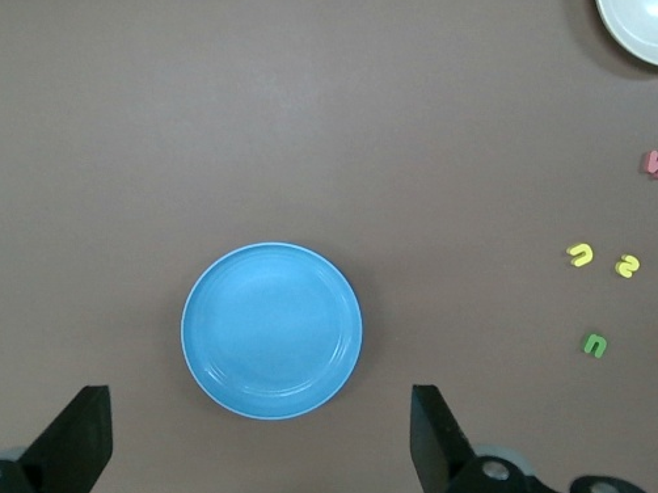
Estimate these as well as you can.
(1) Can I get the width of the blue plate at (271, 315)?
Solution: The blue plate at (271, 315): about 20 cm.
